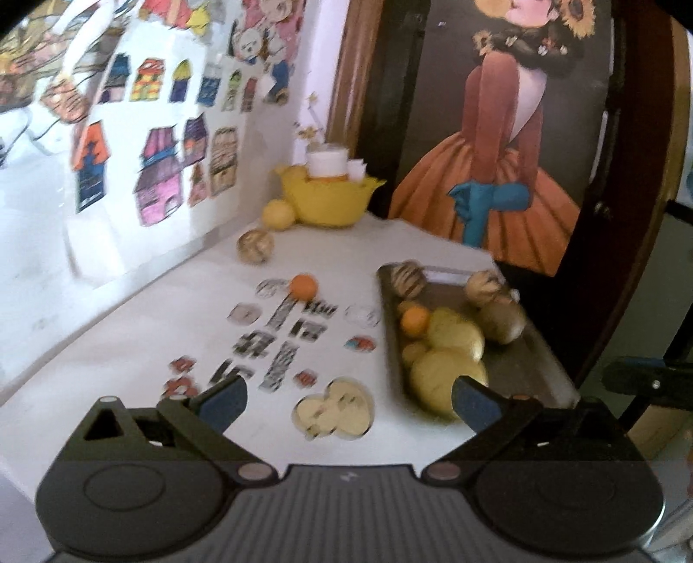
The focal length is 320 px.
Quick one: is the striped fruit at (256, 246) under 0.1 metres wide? Yes
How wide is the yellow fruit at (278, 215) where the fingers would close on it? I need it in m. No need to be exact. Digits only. 0.06
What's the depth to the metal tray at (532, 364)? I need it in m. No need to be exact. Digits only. 0.33
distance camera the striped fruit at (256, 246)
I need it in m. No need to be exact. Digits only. 0.42
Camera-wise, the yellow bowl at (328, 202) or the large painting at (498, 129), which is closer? yellow bowl
